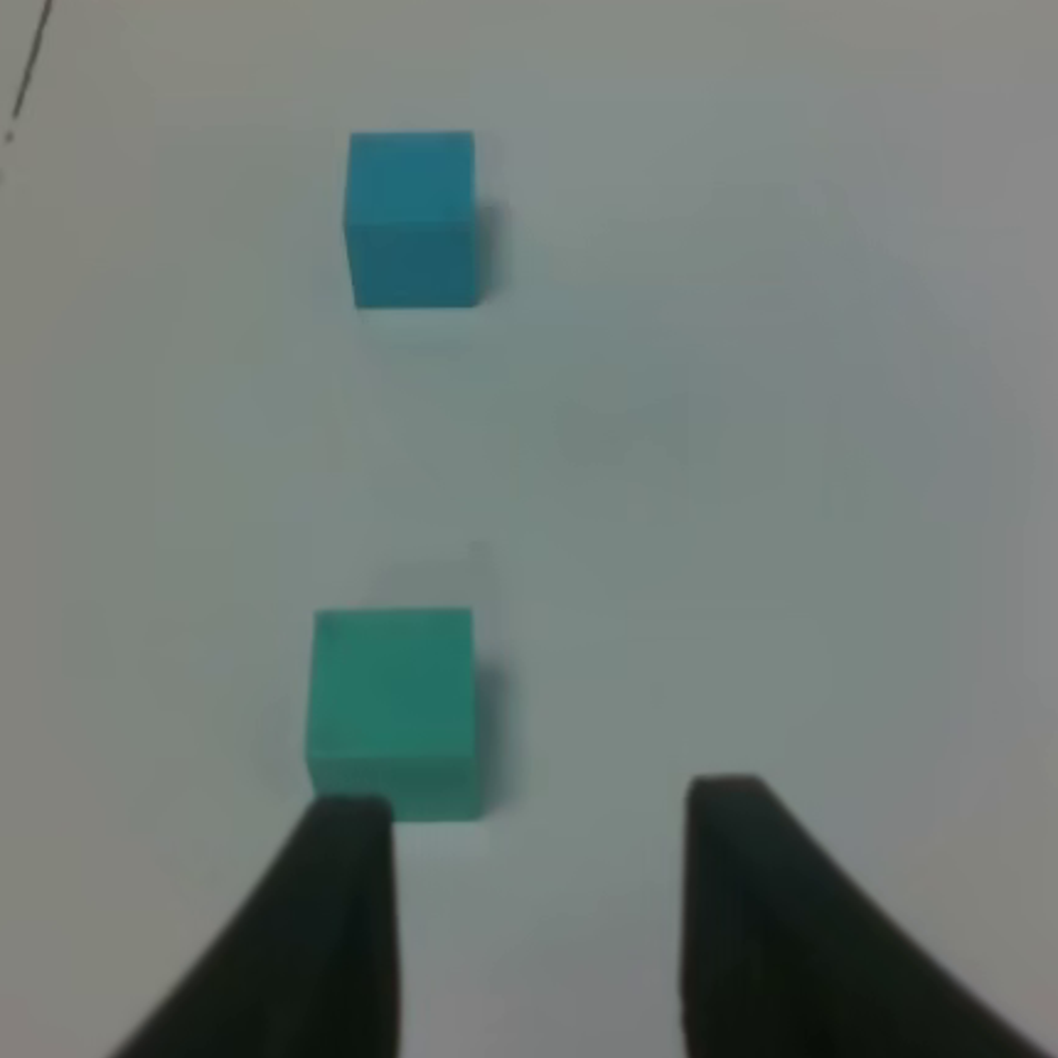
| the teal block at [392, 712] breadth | 4.1 cm. |
